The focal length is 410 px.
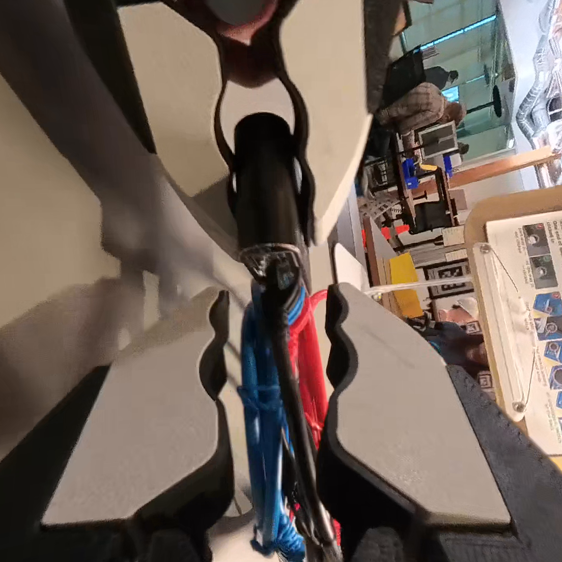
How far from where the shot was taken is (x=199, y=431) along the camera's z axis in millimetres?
75

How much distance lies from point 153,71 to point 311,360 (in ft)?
0.382

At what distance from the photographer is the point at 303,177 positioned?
16.3 cm

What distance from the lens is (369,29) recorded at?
13.3 centimetres

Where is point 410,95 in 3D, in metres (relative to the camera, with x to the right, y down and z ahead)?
(1.109, -1.546, 3.671)

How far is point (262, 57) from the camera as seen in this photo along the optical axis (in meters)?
0.178

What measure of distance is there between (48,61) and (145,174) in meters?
0.054

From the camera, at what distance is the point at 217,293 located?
0.122m

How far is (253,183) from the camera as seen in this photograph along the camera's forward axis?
14.7cm

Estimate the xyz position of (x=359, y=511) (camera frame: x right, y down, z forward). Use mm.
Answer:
(13, 40, 67)

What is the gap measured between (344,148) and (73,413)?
0.120m

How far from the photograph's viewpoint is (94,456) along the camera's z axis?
2.75 inches

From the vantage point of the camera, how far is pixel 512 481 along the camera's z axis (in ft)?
0.213

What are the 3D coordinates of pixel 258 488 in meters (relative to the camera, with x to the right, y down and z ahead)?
(-0.008, 0.080, 0.149)

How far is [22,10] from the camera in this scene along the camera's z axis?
157 millimetres
